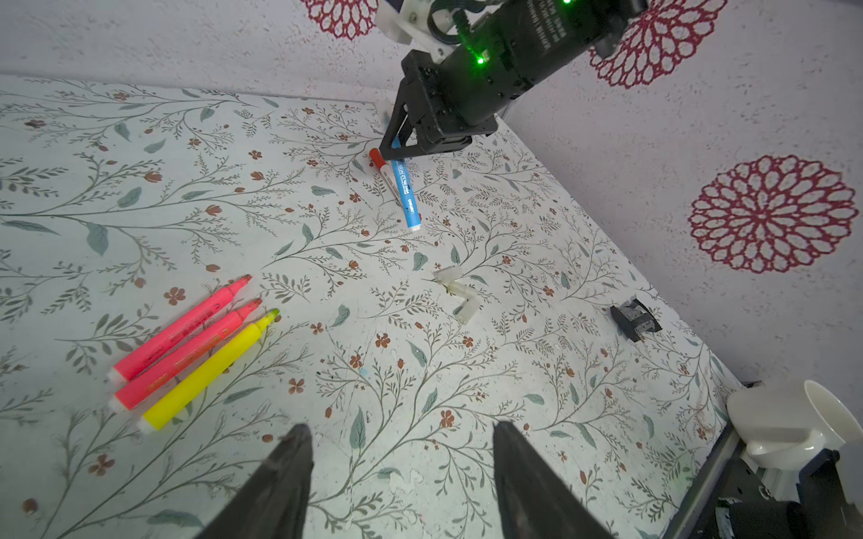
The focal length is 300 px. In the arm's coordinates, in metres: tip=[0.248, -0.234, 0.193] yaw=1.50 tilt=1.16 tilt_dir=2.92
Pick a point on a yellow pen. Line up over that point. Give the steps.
Yellow pen: at (166, 408)
Where the gripper would land: (321, 490)
Error right in the image ≈ -0.119 m
Error up in the image ≈ 0.044 m
Image right, in the arm's axes = (cos(yaw), sin(yaw)) = (cos(1.50), sin(1.50)) = (0.071, 0.997)
Image up, in the arm's axes = (-sin(yaw), cos(yaw)) = (-0.997, 0.071)
Move = error right × image right + error up × image up = -0.119 × (0.071, 0.997) + 0.044 × (-0.997, 0.071) = (-0.052, -0.116) m
Goal = tip + move = (0.248, -0.234) + (-0.052, -0.116) = (0.196, -0.350) m
Distance to move = √((-0.052)² + (-0.116)²) = 0.127 m
Lined up before moving (within 0.02 m)? 0.127 ≥ 0.02, so no
